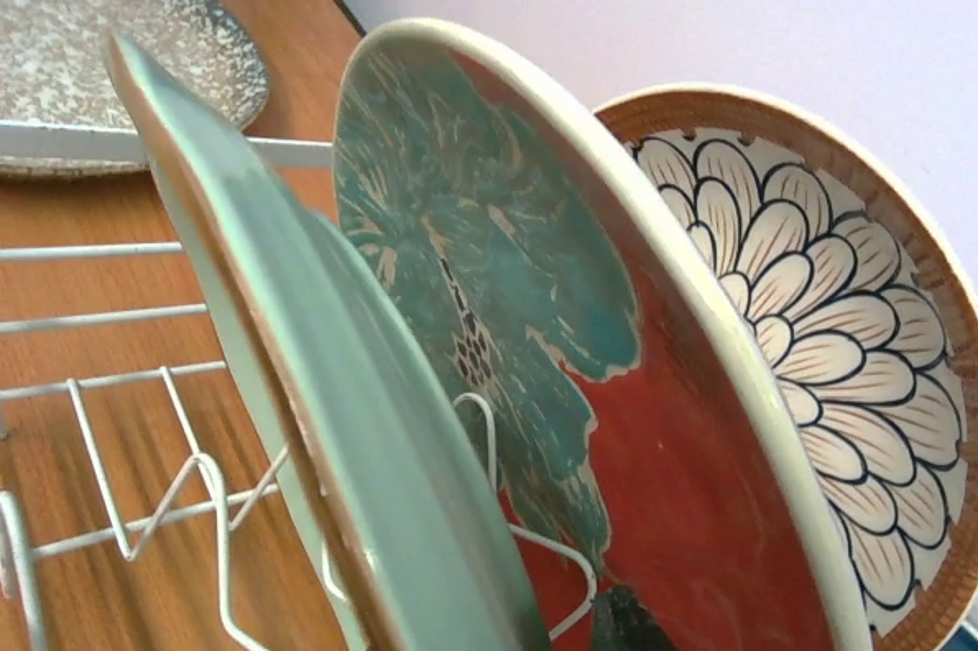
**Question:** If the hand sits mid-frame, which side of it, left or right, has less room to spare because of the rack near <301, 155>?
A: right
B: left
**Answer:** B

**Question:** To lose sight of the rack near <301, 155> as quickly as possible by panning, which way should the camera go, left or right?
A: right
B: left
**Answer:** A

